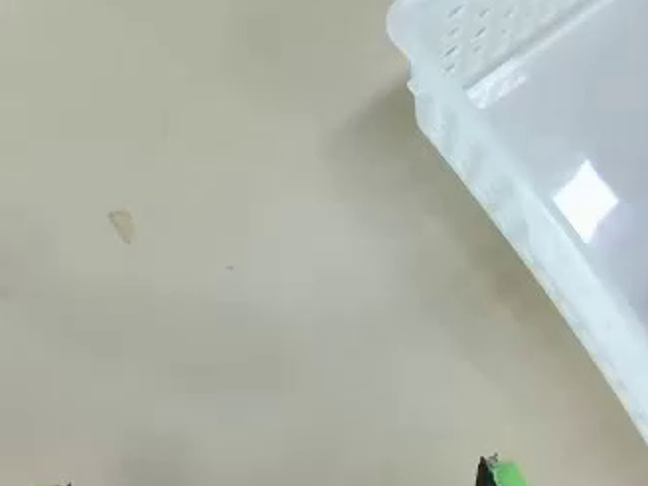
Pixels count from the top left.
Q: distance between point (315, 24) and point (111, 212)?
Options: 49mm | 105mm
105mm
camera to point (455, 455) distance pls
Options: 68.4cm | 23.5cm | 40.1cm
23.5cm
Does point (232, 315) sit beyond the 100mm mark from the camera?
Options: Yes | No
Yes
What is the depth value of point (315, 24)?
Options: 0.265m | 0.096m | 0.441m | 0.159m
0.265m
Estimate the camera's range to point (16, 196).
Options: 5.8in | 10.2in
10.2in
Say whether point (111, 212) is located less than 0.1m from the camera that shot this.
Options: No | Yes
No
